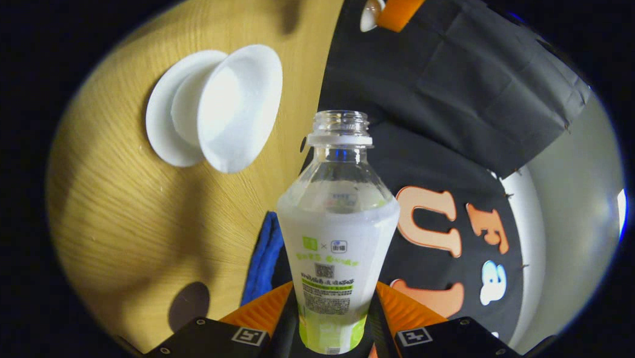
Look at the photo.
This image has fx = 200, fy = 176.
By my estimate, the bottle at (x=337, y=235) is 2.7 inches from the camera.
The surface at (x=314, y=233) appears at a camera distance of 2.8 inches.
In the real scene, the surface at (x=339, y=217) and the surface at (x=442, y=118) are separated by 38.2 inches, point to point.
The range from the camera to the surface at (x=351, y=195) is 3.0 inches.
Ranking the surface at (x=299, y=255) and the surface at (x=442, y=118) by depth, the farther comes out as the surface at (x=442, y=118).
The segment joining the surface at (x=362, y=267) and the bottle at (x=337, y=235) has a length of 1.0 inches.
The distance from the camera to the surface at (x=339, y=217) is 2.7 inches.
